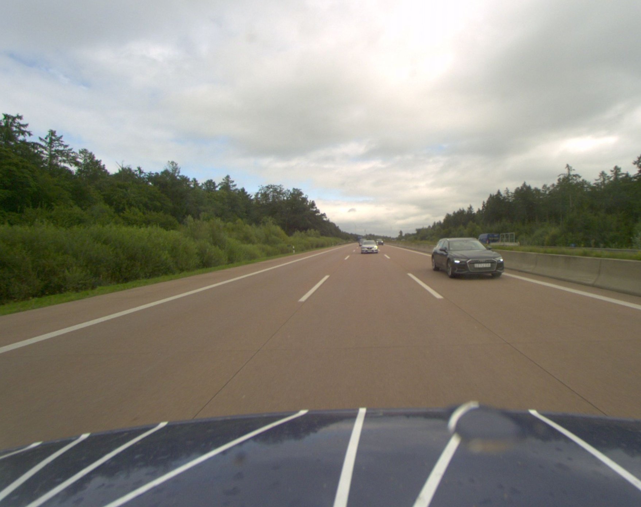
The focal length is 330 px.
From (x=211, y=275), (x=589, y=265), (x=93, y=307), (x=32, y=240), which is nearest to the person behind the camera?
(x=589, y=265)

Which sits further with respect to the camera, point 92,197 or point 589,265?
point 92,197

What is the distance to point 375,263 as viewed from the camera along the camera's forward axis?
2176 cm

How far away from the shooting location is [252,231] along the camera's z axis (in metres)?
53.0

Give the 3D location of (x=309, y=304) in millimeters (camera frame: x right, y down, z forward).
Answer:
(-192, 1324, 8820)

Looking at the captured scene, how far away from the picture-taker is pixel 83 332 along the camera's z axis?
752 cm

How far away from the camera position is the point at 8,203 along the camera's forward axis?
67387 millimetres

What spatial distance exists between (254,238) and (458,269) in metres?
41.3

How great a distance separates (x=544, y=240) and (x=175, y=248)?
75953 mm

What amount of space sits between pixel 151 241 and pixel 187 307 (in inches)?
554

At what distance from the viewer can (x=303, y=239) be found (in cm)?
7248

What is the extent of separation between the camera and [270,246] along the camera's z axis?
161 feet

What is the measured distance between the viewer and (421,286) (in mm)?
11063

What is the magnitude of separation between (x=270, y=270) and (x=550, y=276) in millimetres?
13762

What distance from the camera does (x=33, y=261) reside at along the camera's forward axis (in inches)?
575

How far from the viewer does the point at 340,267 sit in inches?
771

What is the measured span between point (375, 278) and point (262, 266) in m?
10.8

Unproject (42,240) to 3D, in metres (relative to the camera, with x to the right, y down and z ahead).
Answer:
(-11.41, -0.60, 15.59)

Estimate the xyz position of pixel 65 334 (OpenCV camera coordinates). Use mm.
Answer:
(-4877, 1562, 7273)

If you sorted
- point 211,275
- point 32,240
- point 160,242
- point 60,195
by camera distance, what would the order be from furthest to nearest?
point 60,195 → point 160,242 → point 211,275 → point 32,240

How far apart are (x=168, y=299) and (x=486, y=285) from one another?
10096 millimetres

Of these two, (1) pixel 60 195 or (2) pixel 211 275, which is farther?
(1) pixel 60 195

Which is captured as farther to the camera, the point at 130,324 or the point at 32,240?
the point at 32,240
